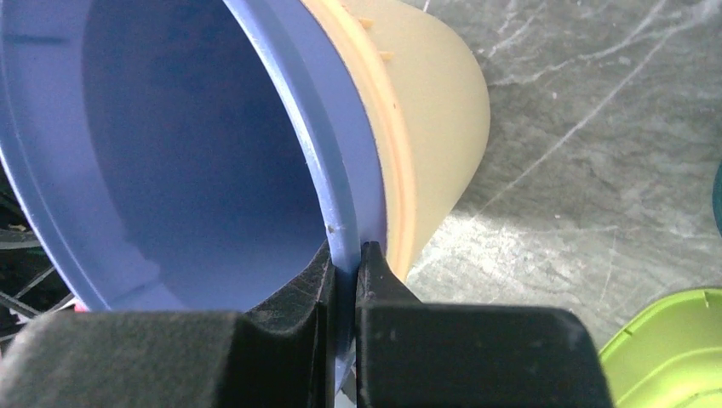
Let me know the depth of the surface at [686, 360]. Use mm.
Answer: 232
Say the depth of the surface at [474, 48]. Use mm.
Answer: 365
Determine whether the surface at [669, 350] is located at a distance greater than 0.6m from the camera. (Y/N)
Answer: N.
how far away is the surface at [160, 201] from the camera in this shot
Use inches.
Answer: 10.7
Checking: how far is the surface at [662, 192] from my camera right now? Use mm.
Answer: 285
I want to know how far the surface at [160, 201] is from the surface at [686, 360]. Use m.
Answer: 0.372
